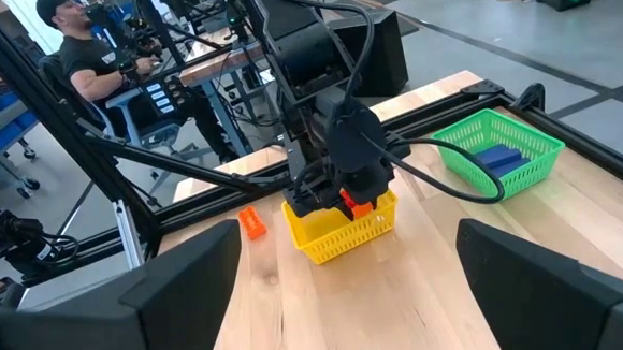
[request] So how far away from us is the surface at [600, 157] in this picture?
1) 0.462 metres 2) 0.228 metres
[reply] 1) 0.462 metres
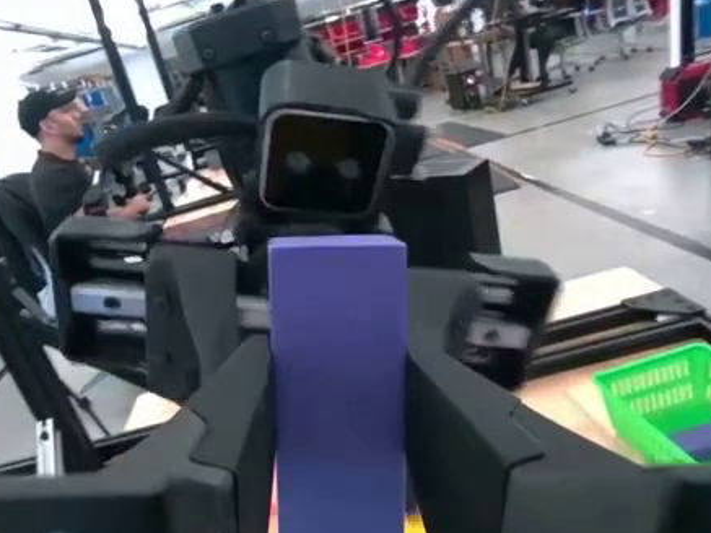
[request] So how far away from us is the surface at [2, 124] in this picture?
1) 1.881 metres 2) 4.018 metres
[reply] 2) 4.018 metres
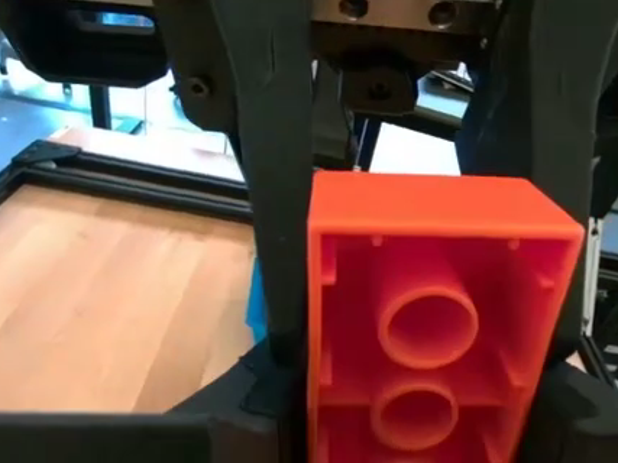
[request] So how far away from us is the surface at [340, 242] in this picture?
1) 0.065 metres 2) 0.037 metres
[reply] 1) 0.065 metres
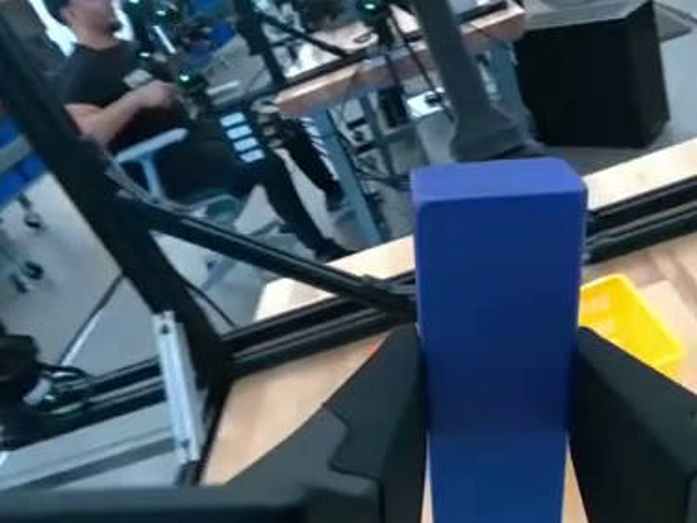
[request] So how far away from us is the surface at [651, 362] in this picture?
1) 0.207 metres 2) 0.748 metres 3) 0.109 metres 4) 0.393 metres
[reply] 4) 0.393 metres
